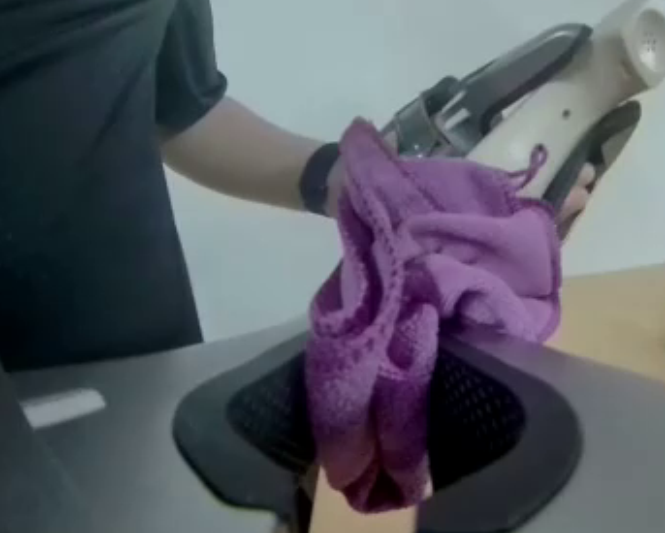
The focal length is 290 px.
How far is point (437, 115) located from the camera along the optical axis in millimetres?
169

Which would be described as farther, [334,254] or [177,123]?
[334,254]

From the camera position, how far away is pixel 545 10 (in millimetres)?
383

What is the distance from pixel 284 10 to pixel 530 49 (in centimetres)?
66.8

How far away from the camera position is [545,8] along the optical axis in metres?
0.381

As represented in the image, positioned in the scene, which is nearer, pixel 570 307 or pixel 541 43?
pixel 541 43

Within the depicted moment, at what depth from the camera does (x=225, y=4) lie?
1.741 feet

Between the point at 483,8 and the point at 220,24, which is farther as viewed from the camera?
the point at 220,24

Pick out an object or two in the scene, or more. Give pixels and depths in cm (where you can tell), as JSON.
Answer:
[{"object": "cloth", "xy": [423, 291]}, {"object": "handset", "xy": [588, 76], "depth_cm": 9.9}]

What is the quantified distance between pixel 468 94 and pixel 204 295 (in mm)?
904

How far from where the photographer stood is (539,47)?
0.101m

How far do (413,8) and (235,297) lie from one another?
35.02 inches

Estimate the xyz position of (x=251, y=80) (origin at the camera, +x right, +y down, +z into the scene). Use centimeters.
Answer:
(-21.5, -43.3, 61.1)

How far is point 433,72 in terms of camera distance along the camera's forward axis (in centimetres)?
52.1

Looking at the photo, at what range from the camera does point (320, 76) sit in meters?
0.577

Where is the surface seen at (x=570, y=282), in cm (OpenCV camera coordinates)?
(61.5, 7.8, 63.6)

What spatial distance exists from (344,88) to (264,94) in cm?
19.8

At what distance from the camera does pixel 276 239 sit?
30.17 inches
